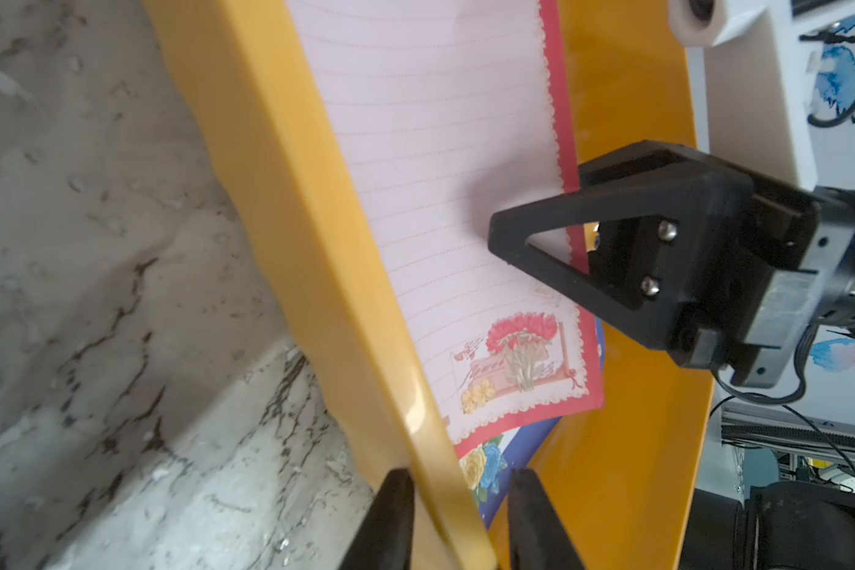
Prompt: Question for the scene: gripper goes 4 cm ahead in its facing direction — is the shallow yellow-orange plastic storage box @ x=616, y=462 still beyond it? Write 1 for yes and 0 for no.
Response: 1

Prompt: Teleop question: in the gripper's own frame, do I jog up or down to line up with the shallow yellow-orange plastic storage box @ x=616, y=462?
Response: down

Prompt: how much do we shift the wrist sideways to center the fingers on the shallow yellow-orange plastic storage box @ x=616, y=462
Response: right 0.086 m

